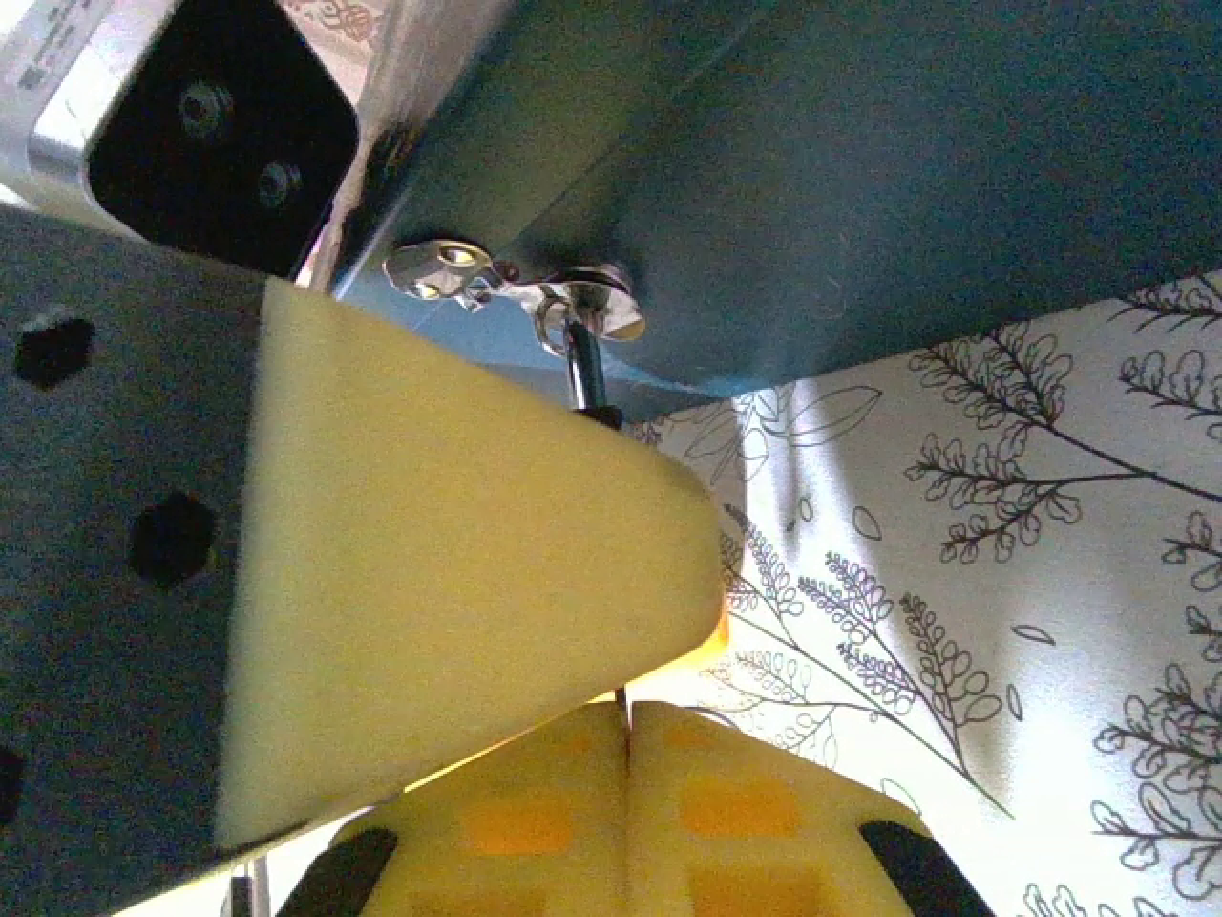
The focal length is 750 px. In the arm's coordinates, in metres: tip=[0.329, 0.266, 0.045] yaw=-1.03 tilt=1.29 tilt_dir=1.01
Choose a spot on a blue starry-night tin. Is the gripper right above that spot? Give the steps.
Blue starry-night tin: at (862, 174)
Where the gripper would land: (811, 766)
Offset right in the picture ≈ 0.058 m
Offset up in the picture ≈ 0.037 m
Picture right, in the arm's axes = (cos(yaw), sin(yaw)) = (cos(-1.03), sin(-1.03)) = (0.515, -0.857)
Picture up, in the arm's axes = (-sin(yaw), cos(yaw)) = (0.857, 0.515)
Move = offset right × picture right + offset up × picture up = 0.058 × (0.515, -0.857) + 0.037 × (0.857, 0.515) = (0.062, -0.031) m
Goal = tip + move = (0.329, 0.266) + (0.062, -0.031) = (0.391, 0.235) m
Length of the move = √(0.062² + (-0.031)²) = 0.069 m
Lined up (within 0.02 m)? 0.069 ≥ 0.02, so no
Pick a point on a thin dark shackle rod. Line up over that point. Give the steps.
Thin dark shackle rod: at (590, 381)
Where the gripper would land: (811, 766)
Offset right in the picture ≈ 0.012 m, after correcting for the viewing angle (in raw pixels, the point is left of the landing spot)
Offset up in the picture ≈ 0.044 m
Picture right, in the arm's axes = (cos(yaw), sin(yaw)) = (cos(-1.03), sin(-1.03)) = (0.515, -0.857)
Picture up, in the arm's axes = (-sin(yaw), cos(yaw)) = (0.857, 0.515)
Move = offset right × picture right + offset up × picture up = 0.012 × (0.515, -0.857) + 0.044 × (0.857, 0.515) = (0.044, 0.012) m
Goal = tip + move = (0.329, 0.266) + (0.044, 0.012) = (0.373, 0.278) m
Length of the move = √(0.044² + 0.012²) = 0.046 m
Already lined up (within 0.02 m)? 0.046 ≥ 0.02, so no
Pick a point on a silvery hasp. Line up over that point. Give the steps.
Silvery hasp: at (543, 298)
Where the gripper would land: (811, 766)
Offset right in the picture ≈ 0.015 m, after correcting for the viewing angle (in raw pixels, the point is left of the landing spot)
Offset up in the picture ≈ 0.053 m
Picture right, in the arm's axes = (cos(yaw), sin(yaw)) = (cos(-1.03), sin(-1.03)) = (0.515, -0.857)
Picture up, in the arm's axes = (-sin(yaw), cos(yaw)) = (0.857, 0.515)
Move = offset right × picture right + offset up × picture up = 0.015 × (0.515, -0.857) + 0.053 × (0.857, 0.515) = (0.053, 0.014) m
Goal = tip + move = (0.329, 0.266) + (0.053, 0.014) = (0.382, 0.280) m
Length of the move = √(0.053² + 0.014²) = 0.055 m
Already lined up (within 0.02 m)? 0.055 ≥ 0.02, so no
